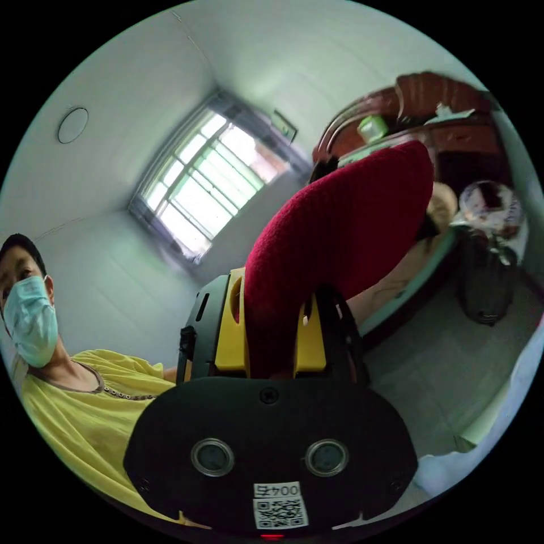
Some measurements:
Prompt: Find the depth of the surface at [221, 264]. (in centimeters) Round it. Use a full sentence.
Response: The camera sees the surface at [221, 264] at a depth of 347 cm.

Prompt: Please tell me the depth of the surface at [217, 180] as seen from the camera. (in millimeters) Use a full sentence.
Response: The surface at [217, 180] appears at a camera distance of 2608 mm.

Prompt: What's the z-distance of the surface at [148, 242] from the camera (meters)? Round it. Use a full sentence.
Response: Seen from the camera, the surface at [148, 242] lies at a depth of 2.55 m.

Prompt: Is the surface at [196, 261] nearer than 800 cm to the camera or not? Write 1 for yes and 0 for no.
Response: 1

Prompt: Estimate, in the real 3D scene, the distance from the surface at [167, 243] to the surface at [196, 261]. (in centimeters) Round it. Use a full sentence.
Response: The vector from the surface at [167, 243] to the surface at [196, 261] has a length of 79 cm.

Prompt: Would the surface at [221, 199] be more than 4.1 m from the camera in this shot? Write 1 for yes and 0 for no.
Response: 0

